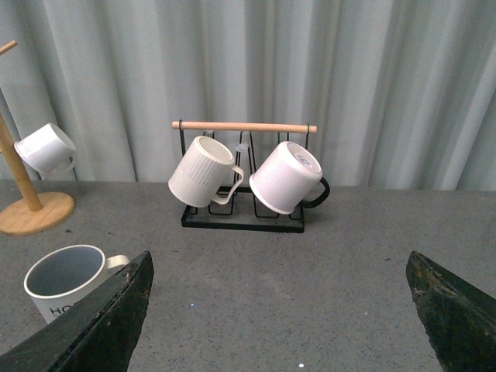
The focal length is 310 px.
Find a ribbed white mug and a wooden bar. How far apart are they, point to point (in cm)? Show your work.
Ribbed white mug: at (207, 162), depth ≈ 48.2 cm
Wooden bar: at (204, 125), depth ≈ 54.6 cm
Gap in the image plane ≈ 7.2 cm
Depth gap = 54.6 − 48.2 = 6.4 cm
Straight-line distance = √(gap in the image plane² + depth gap²) = √(7.2² + 6.4²) = 9.6 cm
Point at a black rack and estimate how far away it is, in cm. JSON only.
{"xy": [243, 213], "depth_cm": 60.1}
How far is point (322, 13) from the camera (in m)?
0.544
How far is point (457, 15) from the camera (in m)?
0.523
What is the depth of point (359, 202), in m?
0.649
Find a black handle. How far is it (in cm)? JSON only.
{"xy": [312, 203], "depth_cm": 54.0}
